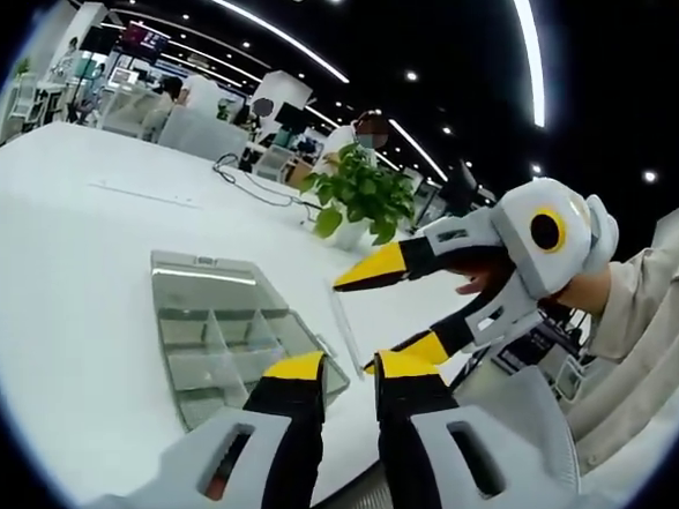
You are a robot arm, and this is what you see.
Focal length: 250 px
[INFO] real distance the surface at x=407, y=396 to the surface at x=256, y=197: 81.9 centimeters
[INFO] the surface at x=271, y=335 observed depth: 21.5 centimeters
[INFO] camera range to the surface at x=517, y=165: 354.9 centimeters
